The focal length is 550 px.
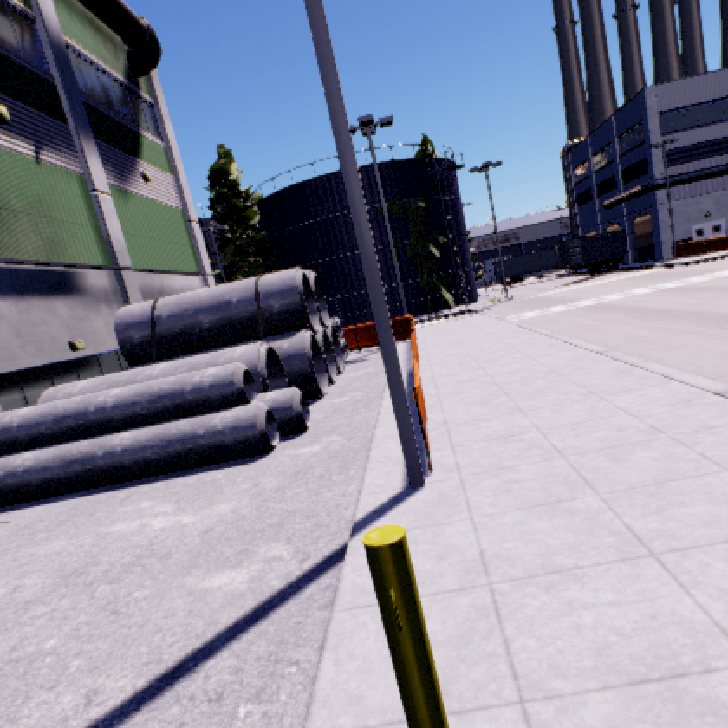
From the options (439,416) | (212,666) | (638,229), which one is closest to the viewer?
(212,666)

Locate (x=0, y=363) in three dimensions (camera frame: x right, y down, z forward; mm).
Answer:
(-8234, 43, 13185)

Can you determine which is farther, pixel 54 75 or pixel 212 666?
pixel 54 75

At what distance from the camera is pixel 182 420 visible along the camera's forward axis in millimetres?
10851

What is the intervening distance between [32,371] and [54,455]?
4.35 meters

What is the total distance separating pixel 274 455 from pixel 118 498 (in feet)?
9.10

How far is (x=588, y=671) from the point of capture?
2974 mm

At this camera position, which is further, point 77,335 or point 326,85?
point 77,335

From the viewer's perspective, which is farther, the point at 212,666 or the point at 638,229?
the point at 638,229

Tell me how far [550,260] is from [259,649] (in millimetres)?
69018

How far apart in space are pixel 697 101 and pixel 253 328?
51919 millimetres

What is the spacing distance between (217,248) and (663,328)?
3607 cm

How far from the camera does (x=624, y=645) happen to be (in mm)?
3107

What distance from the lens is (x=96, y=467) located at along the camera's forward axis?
35.1 feet

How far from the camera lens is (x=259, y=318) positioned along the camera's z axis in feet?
52.0

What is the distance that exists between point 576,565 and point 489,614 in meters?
0.85

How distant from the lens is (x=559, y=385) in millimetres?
10149

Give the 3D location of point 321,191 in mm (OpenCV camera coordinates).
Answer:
(-3171, -13218, 44688)

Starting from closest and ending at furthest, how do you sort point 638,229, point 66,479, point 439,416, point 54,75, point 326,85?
1. point 326,85
2. point 439,416
3. point 66,479
4. point 54,75
5. point 638,229

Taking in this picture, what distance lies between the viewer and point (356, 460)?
29.0 ft

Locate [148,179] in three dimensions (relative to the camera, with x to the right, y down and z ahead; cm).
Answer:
(-841, -714, 2302)

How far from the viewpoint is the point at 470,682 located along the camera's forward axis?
3.12m

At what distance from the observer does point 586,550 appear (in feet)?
14.0
